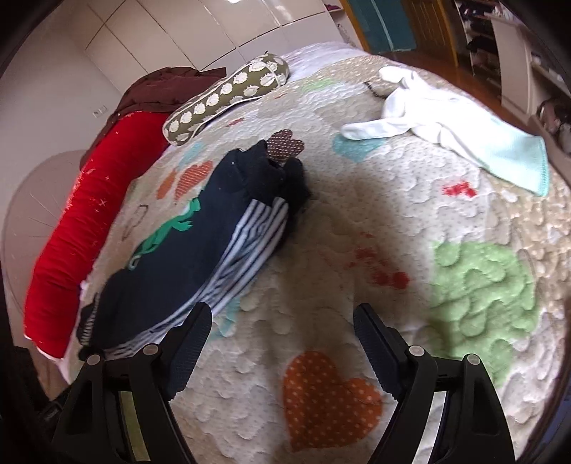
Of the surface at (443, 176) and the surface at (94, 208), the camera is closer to the surface at (443, 176).
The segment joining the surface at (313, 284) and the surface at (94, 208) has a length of 679 mm.
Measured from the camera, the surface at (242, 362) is 131 mm away.
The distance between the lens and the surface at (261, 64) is 389 mm.
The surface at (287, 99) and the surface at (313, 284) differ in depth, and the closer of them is the surface at (313, 284).
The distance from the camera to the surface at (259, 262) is 156 mm.
